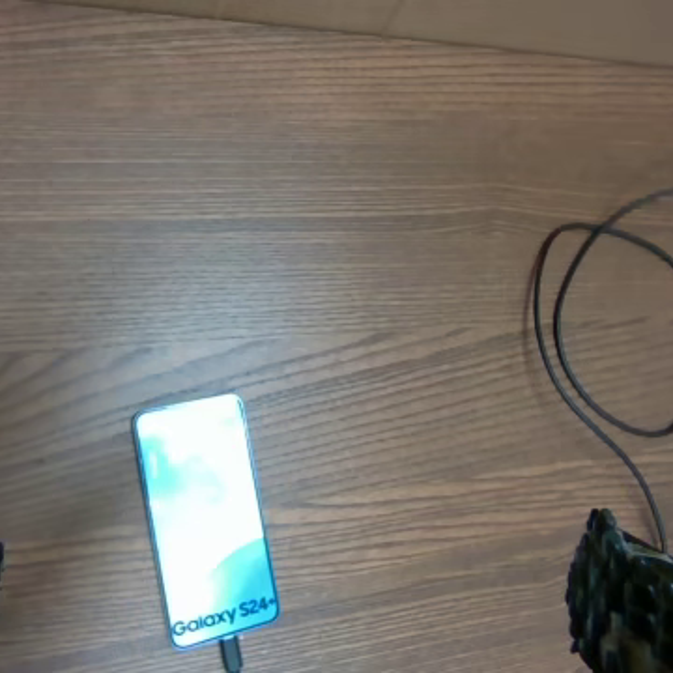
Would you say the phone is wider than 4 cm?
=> yes
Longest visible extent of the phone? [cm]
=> 15.8 cm
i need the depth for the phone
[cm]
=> 41.5 cm
